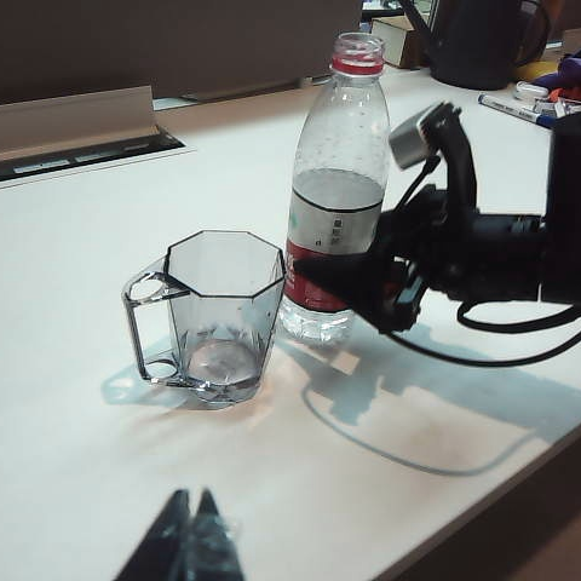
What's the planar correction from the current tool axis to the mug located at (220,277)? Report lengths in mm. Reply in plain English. Move the gripper 11 mm left and 98 mm down.
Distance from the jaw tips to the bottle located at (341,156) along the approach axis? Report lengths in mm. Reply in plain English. 289 mm or so.
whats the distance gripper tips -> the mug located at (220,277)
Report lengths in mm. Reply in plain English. Approximately 293 mm.
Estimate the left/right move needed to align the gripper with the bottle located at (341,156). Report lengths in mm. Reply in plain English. That's 68 mm right.
